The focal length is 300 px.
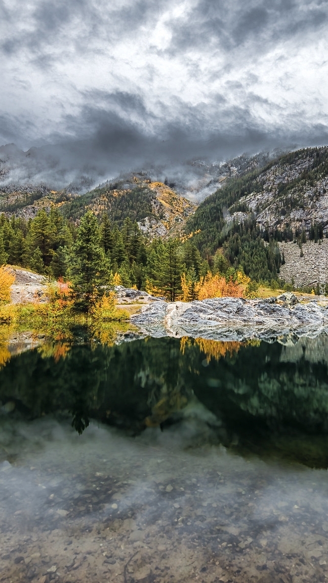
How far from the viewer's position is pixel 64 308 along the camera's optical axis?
56625 mm

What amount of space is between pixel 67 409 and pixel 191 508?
10.6 metres

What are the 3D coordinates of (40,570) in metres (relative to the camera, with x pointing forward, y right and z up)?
(6.39, -2.62, -5.91)

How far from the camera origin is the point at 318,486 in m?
9.80

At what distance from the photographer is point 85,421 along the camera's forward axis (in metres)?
15.5

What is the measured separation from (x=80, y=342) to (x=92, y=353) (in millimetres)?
7696

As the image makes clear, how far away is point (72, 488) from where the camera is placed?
9.61 metres

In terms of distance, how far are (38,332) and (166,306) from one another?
1103 inches

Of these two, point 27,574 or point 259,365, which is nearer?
point 27,574

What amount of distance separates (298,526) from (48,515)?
664cm

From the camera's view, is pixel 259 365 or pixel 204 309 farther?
pixel 204 309

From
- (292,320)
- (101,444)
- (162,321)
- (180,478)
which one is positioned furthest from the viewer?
(292,320)

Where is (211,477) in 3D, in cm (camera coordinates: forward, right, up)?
(1030, 163, -637)

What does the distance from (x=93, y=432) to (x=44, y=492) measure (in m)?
4.74

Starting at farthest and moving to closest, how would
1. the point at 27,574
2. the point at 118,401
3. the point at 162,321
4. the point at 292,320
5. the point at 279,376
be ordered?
1. the point at 292,320
2. the point at 162,321
3. the point at 279,376
4. the point at 118,401
5. the point at 27,574

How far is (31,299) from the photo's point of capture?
2303 inches

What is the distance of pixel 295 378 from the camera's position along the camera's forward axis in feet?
84.9

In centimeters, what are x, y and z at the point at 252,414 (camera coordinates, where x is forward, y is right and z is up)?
(1680, 495, -684)

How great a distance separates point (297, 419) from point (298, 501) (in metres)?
7.82

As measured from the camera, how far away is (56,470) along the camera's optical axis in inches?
424

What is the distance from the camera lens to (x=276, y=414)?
16.8 m

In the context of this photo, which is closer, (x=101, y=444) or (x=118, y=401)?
(x=101, y=444)

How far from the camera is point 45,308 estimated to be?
2201 inches
